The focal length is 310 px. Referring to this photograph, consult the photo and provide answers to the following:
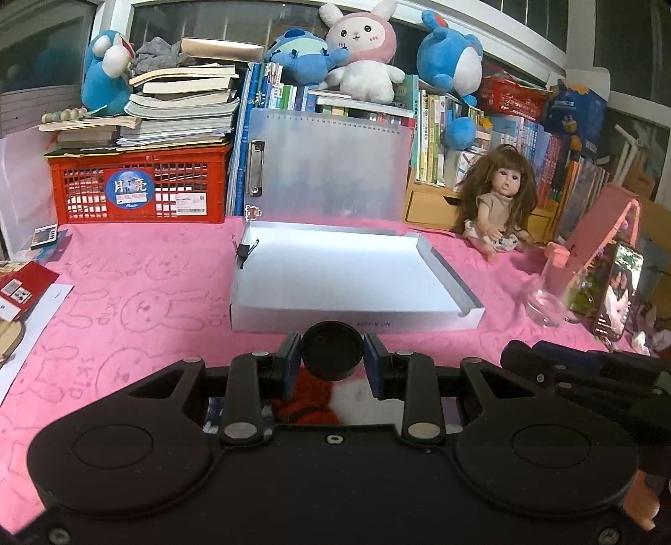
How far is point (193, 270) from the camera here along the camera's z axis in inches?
15.99

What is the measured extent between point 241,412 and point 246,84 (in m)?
0.560

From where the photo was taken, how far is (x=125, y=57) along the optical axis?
0.381 m

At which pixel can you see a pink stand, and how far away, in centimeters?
[600, 226], 41.3 centimeters

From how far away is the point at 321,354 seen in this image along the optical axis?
0.499ft

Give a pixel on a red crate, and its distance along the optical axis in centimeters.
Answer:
[139, 188], 49.6 centimeters

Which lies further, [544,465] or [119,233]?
[119,233]

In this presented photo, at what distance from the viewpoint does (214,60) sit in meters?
0.459

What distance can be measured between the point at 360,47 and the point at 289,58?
0.169m

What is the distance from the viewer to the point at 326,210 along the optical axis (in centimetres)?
61.4

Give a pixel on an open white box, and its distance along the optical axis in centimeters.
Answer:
(348, 276), 44.7 centimeters

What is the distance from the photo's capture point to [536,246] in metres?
0.689

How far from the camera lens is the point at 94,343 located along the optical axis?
0.251m

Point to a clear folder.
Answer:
(327, 167)

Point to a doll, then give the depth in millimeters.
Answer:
(499, 201), 615 millimeters

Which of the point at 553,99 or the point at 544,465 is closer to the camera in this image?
the point at 544,465

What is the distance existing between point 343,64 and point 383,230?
1.325 feet

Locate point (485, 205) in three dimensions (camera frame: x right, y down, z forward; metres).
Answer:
(0.327, -0.129, 0.617)

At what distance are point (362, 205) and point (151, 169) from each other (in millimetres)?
421

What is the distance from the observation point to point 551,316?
39.4 cm

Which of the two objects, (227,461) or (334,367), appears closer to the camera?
(227,461)

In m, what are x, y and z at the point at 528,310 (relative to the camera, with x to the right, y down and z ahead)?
(0.308, 0.074, 0.426)
